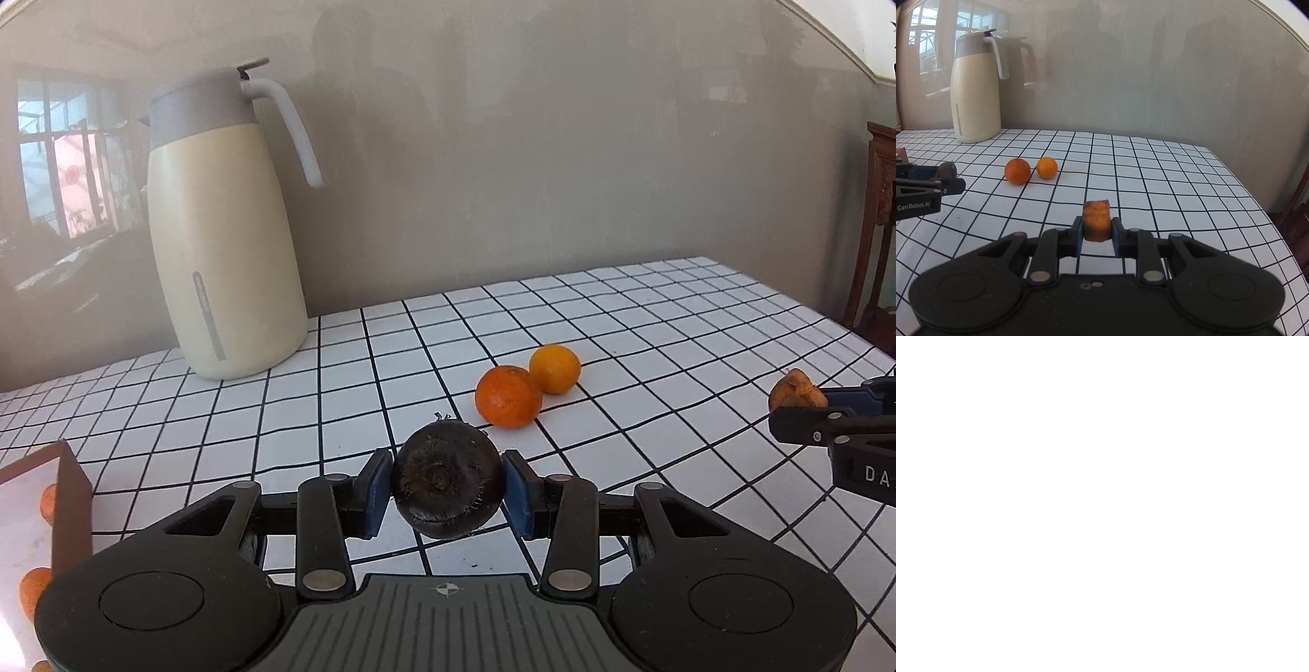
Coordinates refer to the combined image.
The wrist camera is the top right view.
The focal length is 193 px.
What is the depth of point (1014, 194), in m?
0.265
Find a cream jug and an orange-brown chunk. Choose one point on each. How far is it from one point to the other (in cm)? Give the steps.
Cream jug: at (974, 103), depth ~ 35.1 cm
Orange-brown chunk: at (1096, 220), depth ~ 13.4 cm
Difference across the image ~ 34.5 cm
Depth difference = 35.1 - 13.4 = 21.7 cm
Distance = sqrt(difference across the image**2 + depth difference**2) = sqrt(34.5**2 + 21.7**2) = 40.8 cm
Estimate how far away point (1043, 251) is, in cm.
7.2
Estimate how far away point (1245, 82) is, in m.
0.399
